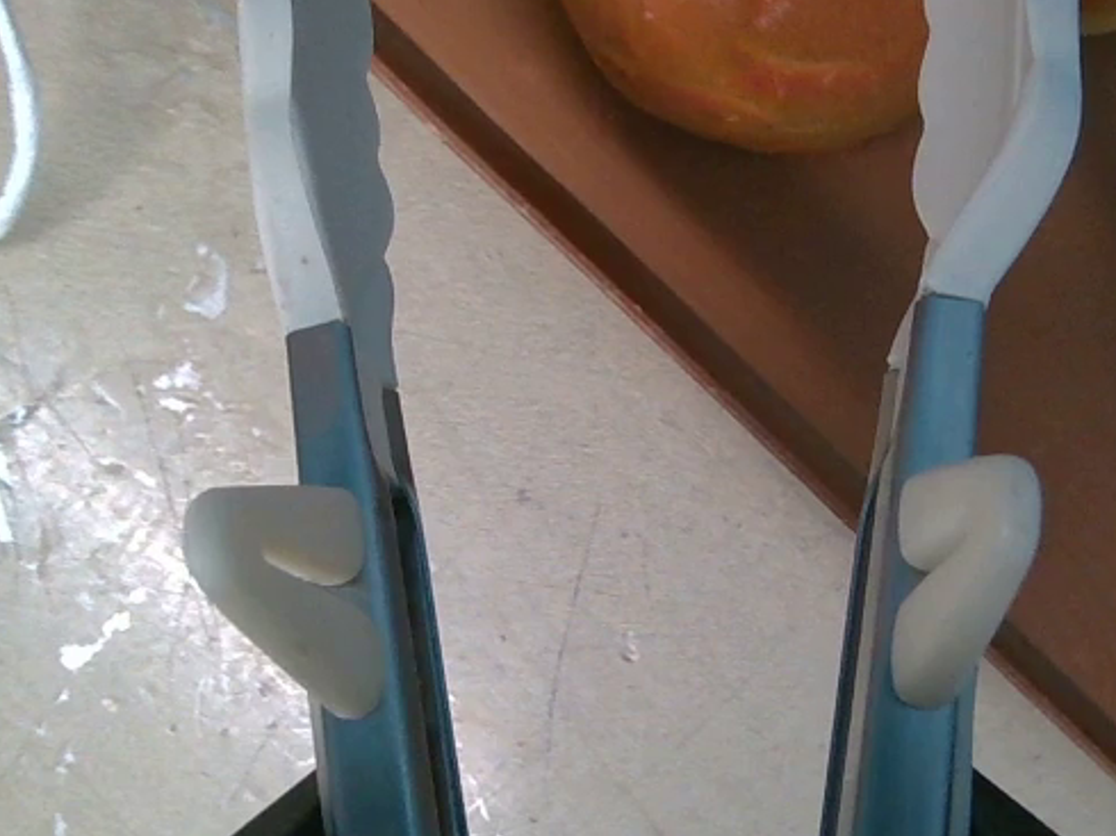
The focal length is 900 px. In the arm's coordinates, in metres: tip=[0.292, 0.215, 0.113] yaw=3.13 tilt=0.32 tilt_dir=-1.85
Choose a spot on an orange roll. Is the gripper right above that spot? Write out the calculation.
Orange roll: pixel (764, 37)
Where the gripper would land: (600, 551)
Error right in the picture ≈ 0.027 m
Error up in the picture ≈ 0.096 m
Picture right, in the arm's axes = (cos(yaw), sin(yaw)) = (cos(3.13), sin(3.13)) = (-1.000, 0.012)
Picture up, in the arm's axes = (-sin(yaw), cos(yaw)) = (-0.012, -1.000)
Move = error right × picture right + error up × picture up = 0.027 × (-1.000, 0.012) + 0.096 × (-0.012, -1.000) = (-0.028, -0.096) m
Target = tip + move = (0.292, 0.215) + (-0.028, -0.096) = (0.264, 0.119) m
Length of the move = √((-0.028)² + (-0.096)²) = 0.100 m
Lined up (within 0.02 m)? 0.100 ≥ 0.02, so no
